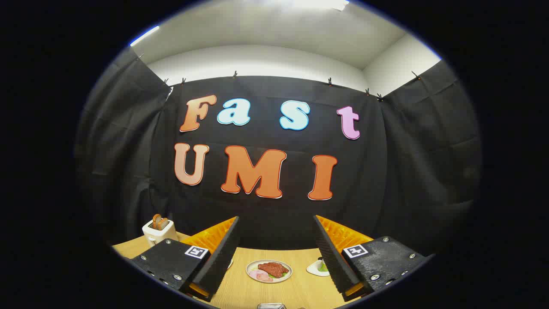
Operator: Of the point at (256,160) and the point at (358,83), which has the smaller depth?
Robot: The point at (256,160)
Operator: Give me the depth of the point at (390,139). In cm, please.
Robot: 81.7 centimeters
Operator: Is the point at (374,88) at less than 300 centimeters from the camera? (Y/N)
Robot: Y
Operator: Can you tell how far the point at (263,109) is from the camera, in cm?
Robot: 85.4 centimeters
